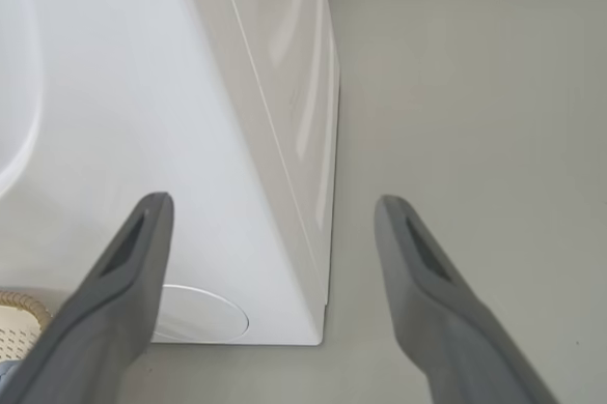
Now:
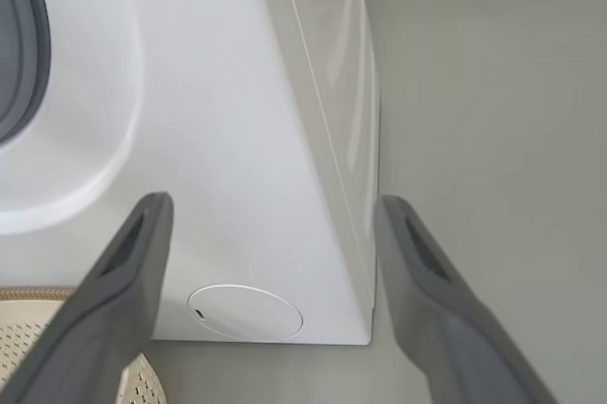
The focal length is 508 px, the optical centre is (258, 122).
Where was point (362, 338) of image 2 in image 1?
[313, 337]
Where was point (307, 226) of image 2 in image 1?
[244, 221]
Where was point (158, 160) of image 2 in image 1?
[70, 147]
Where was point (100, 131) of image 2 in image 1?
[4, 114]
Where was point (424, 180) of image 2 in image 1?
[383, 168]
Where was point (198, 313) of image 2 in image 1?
hidden
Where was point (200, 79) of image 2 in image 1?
[108, 52]
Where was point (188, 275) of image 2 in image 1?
hidden
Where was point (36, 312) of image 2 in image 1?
out of view
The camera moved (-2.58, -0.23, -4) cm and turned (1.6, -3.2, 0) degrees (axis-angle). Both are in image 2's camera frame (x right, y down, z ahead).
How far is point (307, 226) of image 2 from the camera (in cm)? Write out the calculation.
In image 1: (244, 221)
Lens distortion: small
Corrected for the turn = (244, 221) rotated by (-1.6, 3.2, 0) degrees = (272, 236)
Shift in x = 272 - 307 = -35 px
Pixels from centre = 272 - 258 = 14 px
Depth = (focal length · move right - pixels from centre · move ahead) / shift = (508 · (-2.58) - 14 · (-4)) / (-35) = (-1310.64 - (-56)) / (-35) = -1254.64 / (-35) = 35.8 cm
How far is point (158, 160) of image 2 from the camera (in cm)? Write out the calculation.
In image 1: (70, 147)
Lens distortion: small
Corrected for the turn = (70, 147) rotated by (-1.6, 3.2, 0) degrees = (101, 161)
Shift in x = 101 - 158 = -57 px
Pixels from centre = 101 - 258 = -157 px
Depth = (focal length · move right - pixels from centre · move ahead) / shift = (508 · (-2.58) - (-157) · (-4)) / (-57) = (-1310.64 - 628) / (-57) = -1938.64 / (-57) = 34.0 cm
